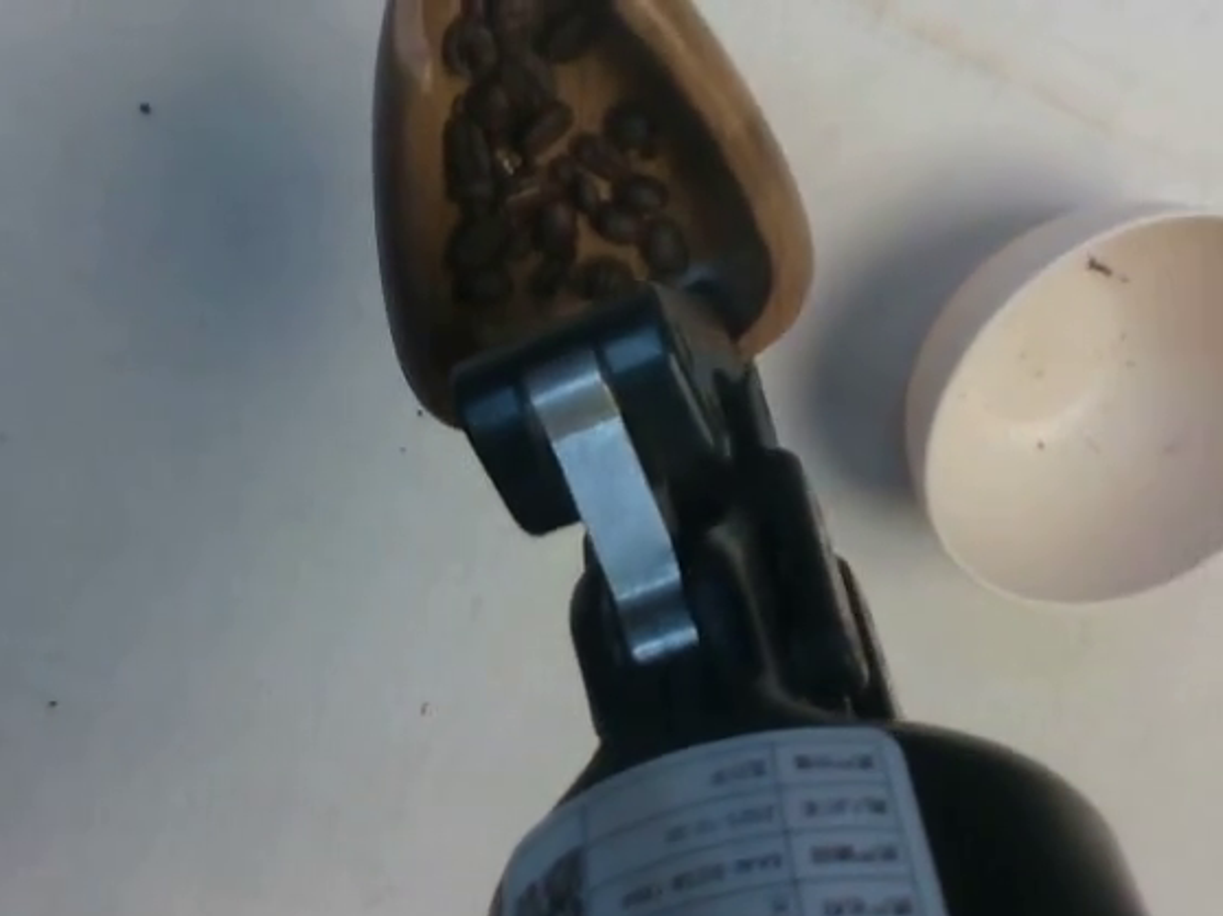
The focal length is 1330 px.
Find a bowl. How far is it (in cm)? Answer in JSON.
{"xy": [1064, 399], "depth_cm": 41.6}
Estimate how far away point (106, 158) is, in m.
0.34
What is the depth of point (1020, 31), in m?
0.36
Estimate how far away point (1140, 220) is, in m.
0.33
